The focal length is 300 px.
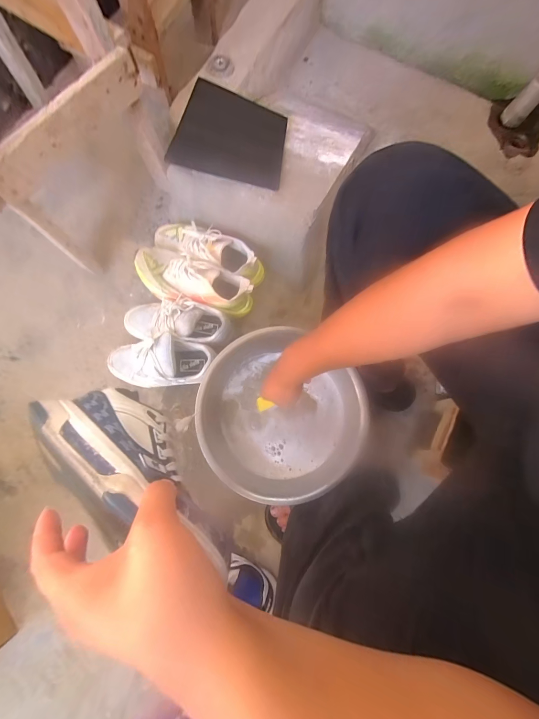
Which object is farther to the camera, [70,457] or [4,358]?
[4,358]

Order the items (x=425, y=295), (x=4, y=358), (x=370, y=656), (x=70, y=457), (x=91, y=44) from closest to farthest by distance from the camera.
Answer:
(x=370, y=656) → (x=70, y=457) → (x=425, y=295) → (x=91, y=44) → (x=4, y=358)

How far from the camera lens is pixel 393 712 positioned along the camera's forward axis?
0.168m

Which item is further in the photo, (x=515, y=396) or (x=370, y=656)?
(x=515, y=396)

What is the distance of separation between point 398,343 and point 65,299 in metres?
0.835

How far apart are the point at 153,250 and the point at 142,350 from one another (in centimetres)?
26.4

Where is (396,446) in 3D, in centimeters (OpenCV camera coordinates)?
(30.1, 20.6, 71.7)

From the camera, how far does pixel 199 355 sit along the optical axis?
0.746 m

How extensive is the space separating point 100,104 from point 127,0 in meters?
0.422

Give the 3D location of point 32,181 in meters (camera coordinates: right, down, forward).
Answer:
(-0.432, -0.324, 0.550)

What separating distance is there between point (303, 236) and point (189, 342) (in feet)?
1.171

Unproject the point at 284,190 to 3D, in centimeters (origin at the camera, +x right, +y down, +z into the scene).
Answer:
(3.5, -39.6, 70.7)

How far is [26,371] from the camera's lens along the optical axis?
0.736m

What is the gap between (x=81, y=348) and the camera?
0.763 meters

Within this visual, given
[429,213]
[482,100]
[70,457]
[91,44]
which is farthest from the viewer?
[482,100]

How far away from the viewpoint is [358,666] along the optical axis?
0.604 ft

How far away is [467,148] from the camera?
1.081 metres

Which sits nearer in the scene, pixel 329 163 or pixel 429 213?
pixel 429 213

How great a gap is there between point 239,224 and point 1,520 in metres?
0.845

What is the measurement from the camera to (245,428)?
70.0 centimetres

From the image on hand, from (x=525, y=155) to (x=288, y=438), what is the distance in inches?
50.56

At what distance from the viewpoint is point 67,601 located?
0.169 meters

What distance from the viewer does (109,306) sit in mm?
793
